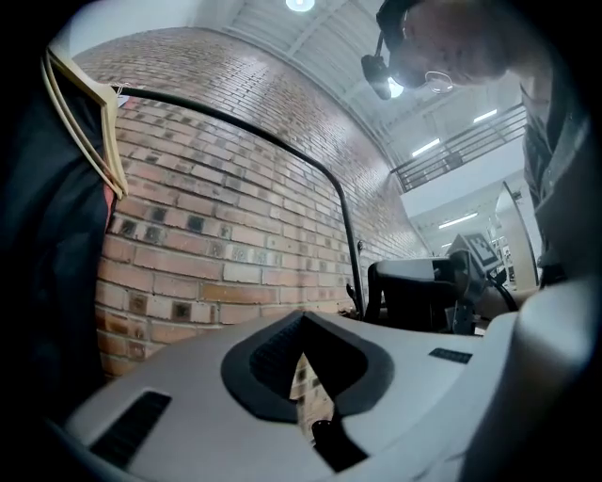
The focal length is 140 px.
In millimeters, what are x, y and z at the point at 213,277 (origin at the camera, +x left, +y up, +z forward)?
(254, -106, 357)

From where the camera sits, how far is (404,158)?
405.0cm

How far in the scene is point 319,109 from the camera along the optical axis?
4.815 feet

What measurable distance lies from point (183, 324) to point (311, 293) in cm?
44.8

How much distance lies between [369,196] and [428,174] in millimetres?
3434

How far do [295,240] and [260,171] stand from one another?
33.8 cm

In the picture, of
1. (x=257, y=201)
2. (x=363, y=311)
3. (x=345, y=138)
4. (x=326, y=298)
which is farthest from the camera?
(x=345, y=138)

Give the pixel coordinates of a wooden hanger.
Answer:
[89, 113]

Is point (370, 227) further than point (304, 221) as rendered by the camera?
Yes

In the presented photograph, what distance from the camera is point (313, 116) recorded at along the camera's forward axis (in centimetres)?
123.1

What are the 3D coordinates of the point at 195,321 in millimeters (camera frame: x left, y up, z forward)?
(283, -215, 291)

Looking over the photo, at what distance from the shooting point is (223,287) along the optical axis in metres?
0.366

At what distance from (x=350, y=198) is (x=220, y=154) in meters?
0.914

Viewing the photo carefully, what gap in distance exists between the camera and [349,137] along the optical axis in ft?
5.886

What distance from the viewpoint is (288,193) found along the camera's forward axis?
641mm

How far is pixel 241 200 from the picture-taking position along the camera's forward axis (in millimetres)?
480

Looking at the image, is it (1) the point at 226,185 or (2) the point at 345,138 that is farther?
(2) the point at 345,138

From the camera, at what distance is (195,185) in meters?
0.384
